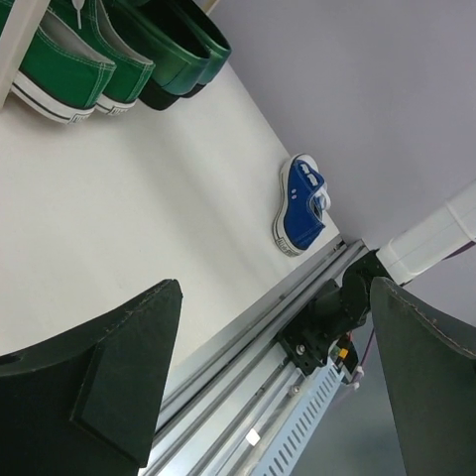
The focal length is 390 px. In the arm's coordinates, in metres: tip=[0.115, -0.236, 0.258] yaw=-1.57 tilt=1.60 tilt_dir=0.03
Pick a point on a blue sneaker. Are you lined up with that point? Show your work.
Blue sneaker: pixel (298, 225)
Where the gripper would land, going straight down: (45, 428)
Offset right in the picture ≈ 0.231 m
Offset up in the picture ≈ 0.331 m
Picture right, in the arm's axes = (cos(yaw), sin(yaw)) = (cos(-1.57), sin(-1.57)) = (0.001, -1.000)
Picture up, in the arm's axes = (-sin(yaw), cos(yaw)) = (1.000, 0.001)
Move = offset right · picture right + offset up · picture up = 0.231 · (0.001, -1.000) + 0.331 · (1.000, 0.001) = (0.331, -0.231) m
New position = tip + move = (0.115, -0.236) + (0.331, -0.231) = (0.446, -0.467) m
Length of the move = √(0.331² + (-0.231)²) = 0.404 m
Lined up (within 0.02 m)? 0.404 ≥ 0.02, so no
